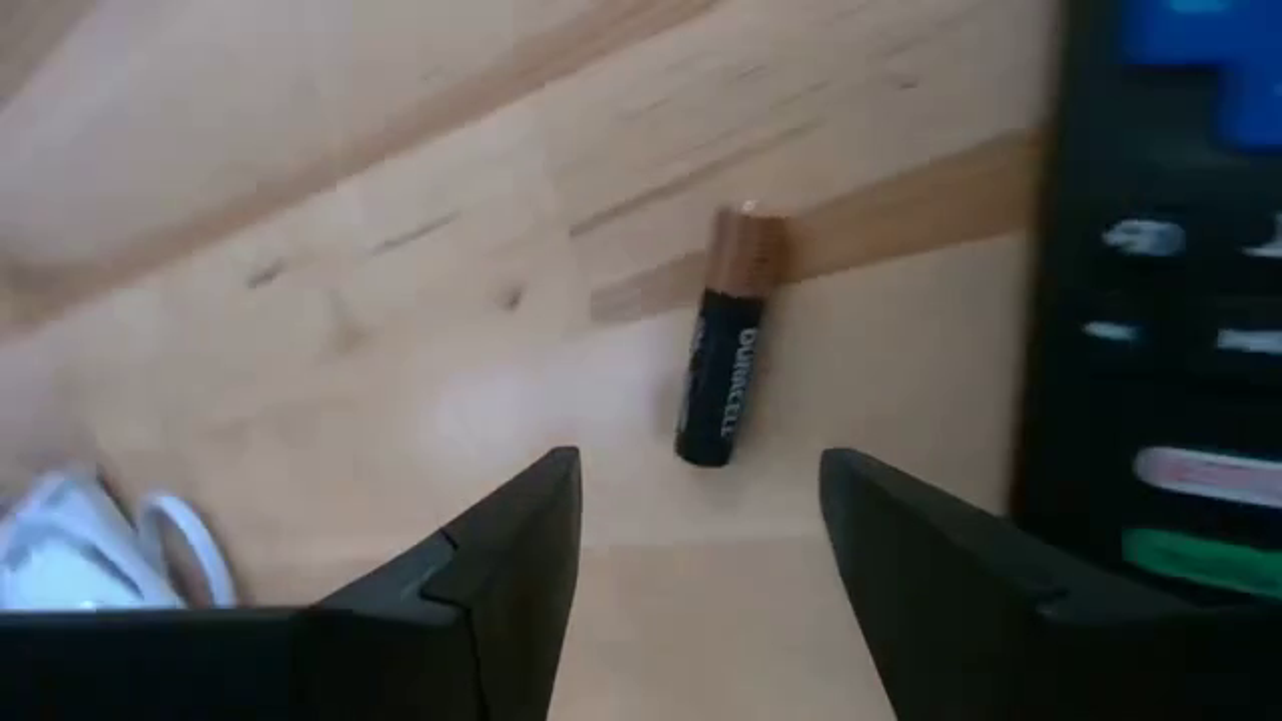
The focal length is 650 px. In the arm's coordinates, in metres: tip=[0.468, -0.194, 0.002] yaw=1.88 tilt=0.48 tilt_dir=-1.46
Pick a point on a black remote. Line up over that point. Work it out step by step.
Black remote: pixel (1172, 301)
Where the gripper would land: (718, 468)
Gap right in the picture ~ 0.055 m
Gap up in the picture ~ 0.034 m
Picture right, in the arm's axes = (cos(yaw), sin(yaw)) = (cos(1.88), sin(1.88)) = (-0.304, 0.953)
Picture up, in the arm's axes = (-sin(yaw), cos(yaw)) = (-0.953, -0.304)
Move = gap right * picture right + gap up * picture up = 0.055 * (-0.304, 0.953) + 0.034 * (-0.953, -0.304) = (-0.049, 0.042) m
Target = tip + move = (0.468, -0.194) + (-0.049, 0.042) = (0.419, -0.152) m
Distance to move = sqrt((-0.049)**2 + 0.042**2) = 0.065 m
Lined up to begin with (within 0.02 m)? 0.065 >= 0.02, so no
